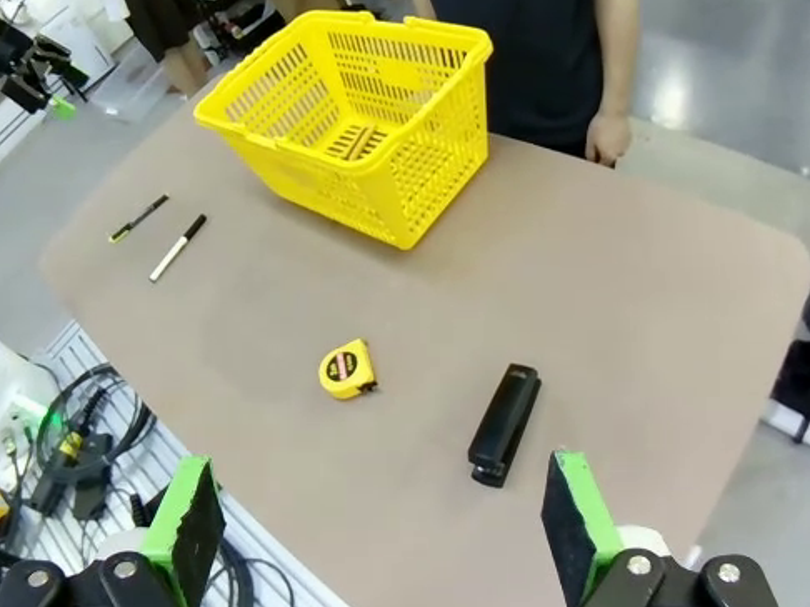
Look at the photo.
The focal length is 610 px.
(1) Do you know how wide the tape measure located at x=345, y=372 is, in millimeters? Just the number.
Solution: 62
